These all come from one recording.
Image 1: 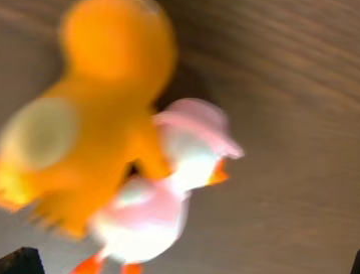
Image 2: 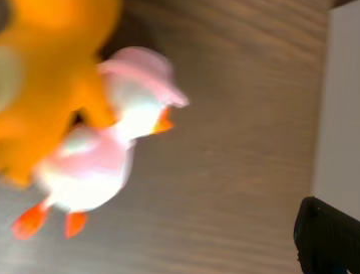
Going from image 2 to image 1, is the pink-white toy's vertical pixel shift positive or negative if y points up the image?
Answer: Negative.
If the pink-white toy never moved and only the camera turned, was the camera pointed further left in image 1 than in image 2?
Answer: Yes.
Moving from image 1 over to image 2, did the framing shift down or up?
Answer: Down.
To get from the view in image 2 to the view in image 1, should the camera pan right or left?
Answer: Left.
